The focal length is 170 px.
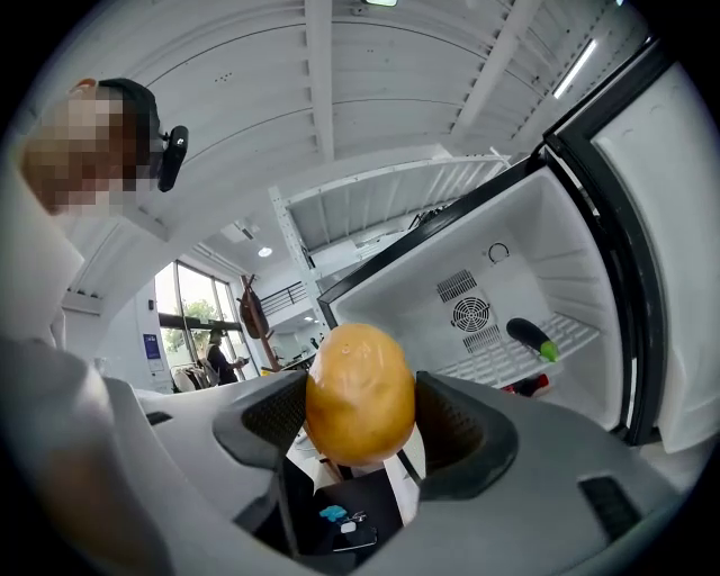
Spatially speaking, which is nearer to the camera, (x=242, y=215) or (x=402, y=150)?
(x=242, y=215)

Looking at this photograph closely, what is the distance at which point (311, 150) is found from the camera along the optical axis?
139.9 cm

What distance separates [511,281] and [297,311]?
21.039 feet

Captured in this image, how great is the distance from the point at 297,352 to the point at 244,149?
19.783 ft

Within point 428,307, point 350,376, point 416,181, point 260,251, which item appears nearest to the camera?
point 350,376

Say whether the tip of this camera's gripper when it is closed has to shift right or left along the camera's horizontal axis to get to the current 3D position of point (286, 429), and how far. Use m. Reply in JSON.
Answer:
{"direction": "left", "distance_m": 0.036}

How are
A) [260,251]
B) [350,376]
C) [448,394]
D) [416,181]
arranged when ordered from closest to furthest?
[448,394] → [350,376] → [416,181] → [260,251]

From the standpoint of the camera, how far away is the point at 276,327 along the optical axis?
5.907m

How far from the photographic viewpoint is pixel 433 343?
401 mm

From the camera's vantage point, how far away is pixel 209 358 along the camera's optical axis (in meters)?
1.607

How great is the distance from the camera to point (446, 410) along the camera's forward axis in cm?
7.2

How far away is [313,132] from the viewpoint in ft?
4.035

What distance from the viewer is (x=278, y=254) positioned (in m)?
5.951

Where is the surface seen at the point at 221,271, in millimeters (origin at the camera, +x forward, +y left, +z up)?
(4733, 4641, 550)

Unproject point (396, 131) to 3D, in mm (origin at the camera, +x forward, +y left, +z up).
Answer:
(1547, -423, 1838)

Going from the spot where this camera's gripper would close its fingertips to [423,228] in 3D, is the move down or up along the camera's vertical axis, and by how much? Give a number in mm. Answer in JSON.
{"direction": "up", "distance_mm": 129}

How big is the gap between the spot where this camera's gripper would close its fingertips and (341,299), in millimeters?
172

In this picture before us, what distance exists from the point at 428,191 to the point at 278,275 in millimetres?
6218

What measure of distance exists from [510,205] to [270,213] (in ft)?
16.338

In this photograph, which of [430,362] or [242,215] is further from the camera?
[242,215]

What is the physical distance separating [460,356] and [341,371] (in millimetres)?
395

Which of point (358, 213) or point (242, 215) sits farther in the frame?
point (242, 215)

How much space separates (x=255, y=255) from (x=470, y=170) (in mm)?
6209

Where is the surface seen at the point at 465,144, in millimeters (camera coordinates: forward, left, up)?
(1910, -1620, 2222)

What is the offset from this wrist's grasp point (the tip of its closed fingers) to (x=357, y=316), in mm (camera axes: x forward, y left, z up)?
(204, -1, 0)

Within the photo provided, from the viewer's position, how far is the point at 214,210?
1.291 meters

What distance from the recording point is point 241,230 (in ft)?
12.925
